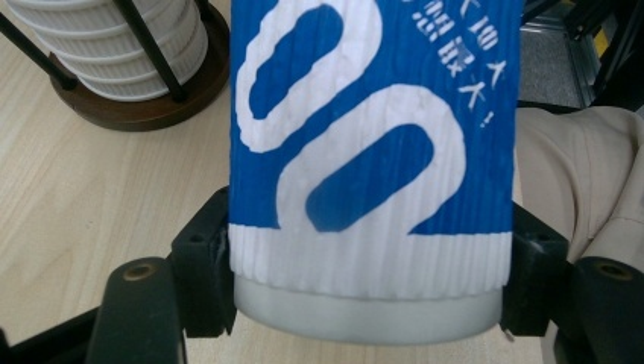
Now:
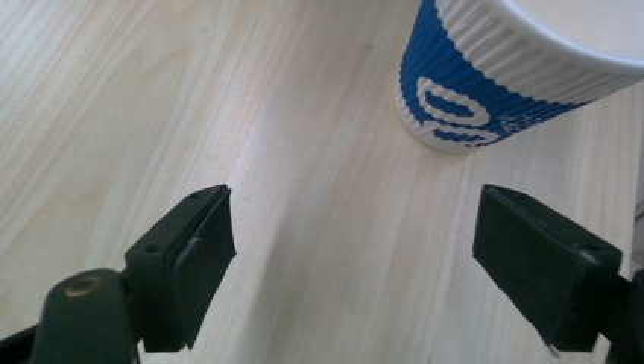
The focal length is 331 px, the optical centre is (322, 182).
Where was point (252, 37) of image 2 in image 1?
[139, 220]
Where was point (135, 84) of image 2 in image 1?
[16, 302]
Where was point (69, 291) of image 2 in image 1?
on the gripper
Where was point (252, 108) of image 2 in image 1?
hidden
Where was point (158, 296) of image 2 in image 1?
on the gripper
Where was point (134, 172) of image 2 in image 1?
out of view
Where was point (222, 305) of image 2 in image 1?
out of view
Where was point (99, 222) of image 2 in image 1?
out of view
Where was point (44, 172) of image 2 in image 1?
out of view
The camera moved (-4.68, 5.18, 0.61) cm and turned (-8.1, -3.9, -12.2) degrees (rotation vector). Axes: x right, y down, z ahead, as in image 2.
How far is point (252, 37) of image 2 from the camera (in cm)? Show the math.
In image 1: (139, 220)
Lens distortion: small
Corrected for the turn = (139, 220) rotated by (8.1, 3.9, 12.2) degrees = (168, 137)
Disparity in y = 137 - 37 = 100 px
Pixels from centre = 137 - 182 = -45 px
Depth = (focal length × move down - pixels from centre × move ahead) / disparity = (331 × 5.18 - (-45) × 0.61) / 100 = (1714.58 - (-27.45)) / 100 = 1742.03 / 100 = 17.4 cm
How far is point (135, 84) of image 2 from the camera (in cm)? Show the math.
In image 1: (16, 302)
Lens distortion: small
Corrected for the turn = (16, 302) rotated by (8.1, 3.9, 12.2) degrees = (50, 188)
Disparity in y = 188 - 84 = 104 px
Pixels from centre = 188 - 182 = 6 px
Depth = (focal length × move down - pixels from centre × move ahead) / disparity = (331 × 5.18 - 6 × 0.61) / 104 = (1714.58 - 3.66) / 104 = 1710.92 / 104 = 16.5 cm
